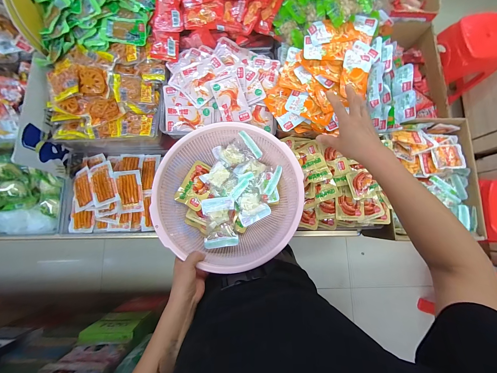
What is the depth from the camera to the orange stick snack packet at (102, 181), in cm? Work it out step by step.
Opposite edges: (97, 164), (107, 205)
Actual size across the line of sight ~ 11.8 cm
Apparent size = sqrt((107 - 97)**2 + (205 - 164)**2) = 42 px
Focal length ~ 210 px
Distance = focal length * actual size / apparent size = 210 * 11.8 / 42 = 59.0 cm
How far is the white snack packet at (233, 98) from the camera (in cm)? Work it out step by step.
Opposite edges: (225, 75), (243, 122)
Actual size across the line of sight ~ 13.0 cm
Apparent size = sqrt((243 - 225)**2 + (122 - 75)**2) = 50 px
Distance = focal length * actual size / apparent size = 210 * 13.0 / 50 = 54.6 cm
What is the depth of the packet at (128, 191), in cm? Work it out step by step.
Opposite edges: (126, 171), (131, 212)
Actual size across the line of sight ~ 12.1 cm
Apparent size = sqrt((131 - 126)**2 + (212 - 171)**2) = 41 px
Distance = focal length * actual size / apparent size = 210 * 12.1 / 41 = 62.0 cm
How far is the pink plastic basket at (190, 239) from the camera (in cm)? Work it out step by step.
Opposite edges: (151, 197), (303, 197)
Actual size across the line of sight ~ 35.3 cm
Apparent size = 303 - 151 = 152 px
Distance = focal length * actual size / apparent size = 210 * 35.3 / 152 = 48.8 cm
